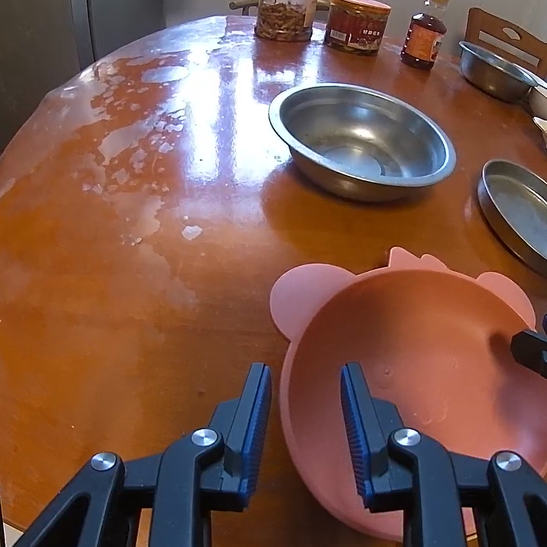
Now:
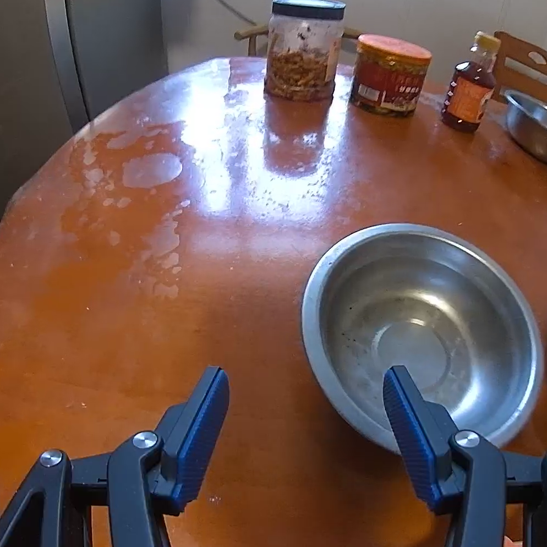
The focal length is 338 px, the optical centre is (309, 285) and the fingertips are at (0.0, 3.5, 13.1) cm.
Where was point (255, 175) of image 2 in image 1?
[243, 97]
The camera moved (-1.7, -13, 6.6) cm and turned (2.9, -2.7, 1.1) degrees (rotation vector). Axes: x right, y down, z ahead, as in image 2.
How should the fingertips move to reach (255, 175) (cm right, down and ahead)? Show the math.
Match in image 1: (243, 97)
Lens distortion: too large to triangulate
Depth: about 29.4 cm
Right of the camera: about -4.9 cm
Down from the camera: about -10.0 cm
Offset = (right, down, depth) - fingertips = (-4.9, -10.0, 29.4) - (0.0, 3.5, 13.1) = (-4.9, -13.5, 16.3) cm
Between the fingers? no
